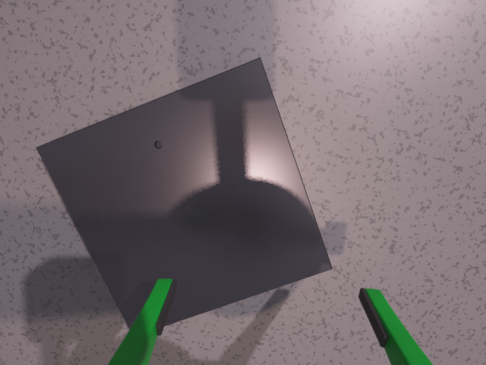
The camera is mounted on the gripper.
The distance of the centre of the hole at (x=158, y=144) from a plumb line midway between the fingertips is 78 millimeters.
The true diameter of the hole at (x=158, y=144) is 4 millimeters.
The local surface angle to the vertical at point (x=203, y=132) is 90°.
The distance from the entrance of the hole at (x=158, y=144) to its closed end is 3 millimeters.
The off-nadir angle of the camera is 11°.
